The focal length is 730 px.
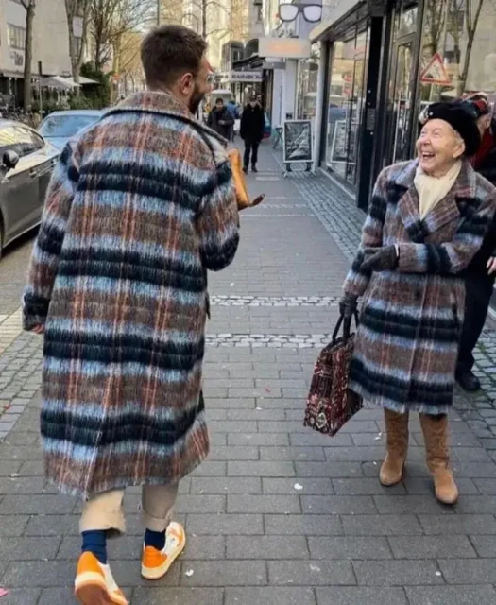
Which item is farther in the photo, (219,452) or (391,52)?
(391,52)

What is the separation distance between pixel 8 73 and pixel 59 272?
37.2 meters

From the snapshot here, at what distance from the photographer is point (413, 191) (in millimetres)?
3121

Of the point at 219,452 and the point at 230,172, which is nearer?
the point at 230,172

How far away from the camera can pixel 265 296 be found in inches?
269

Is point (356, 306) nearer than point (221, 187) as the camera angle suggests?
No

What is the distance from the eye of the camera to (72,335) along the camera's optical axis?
226 centimetres

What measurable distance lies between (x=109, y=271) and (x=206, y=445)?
2.52ft

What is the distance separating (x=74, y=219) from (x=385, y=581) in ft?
5.83

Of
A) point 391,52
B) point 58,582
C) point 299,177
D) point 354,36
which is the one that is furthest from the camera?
point 299,177

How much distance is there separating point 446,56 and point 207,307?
21.3 feet

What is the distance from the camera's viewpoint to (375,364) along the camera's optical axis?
325cm

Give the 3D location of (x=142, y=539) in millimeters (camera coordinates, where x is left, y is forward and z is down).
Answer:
(439, 3041, 983)

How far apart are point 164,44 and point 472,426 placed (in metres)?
2.86

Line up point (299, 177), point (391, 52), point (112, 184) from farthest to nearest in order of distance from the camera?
point (299, 177)
point (391, 52)
point (112, 184)

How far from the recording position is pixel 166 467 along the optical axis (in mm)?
2410

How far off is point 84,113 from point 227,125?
7407 millimetres

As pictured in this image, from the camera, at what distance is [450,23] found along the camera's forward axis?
792 centimetres

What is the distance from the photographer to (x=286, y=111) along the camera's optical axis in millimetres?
26781

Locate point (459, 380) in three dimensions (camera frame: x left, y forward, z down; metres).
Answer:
(-1.36, 4.70, 0.50)

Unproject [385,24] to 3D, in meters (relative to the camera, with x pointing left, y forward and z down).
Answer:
(-2.00, 10.63, -4.04)

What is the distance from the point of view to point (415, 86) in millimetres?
8828

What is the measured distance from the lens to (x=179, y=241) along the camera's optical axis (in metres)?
2.25
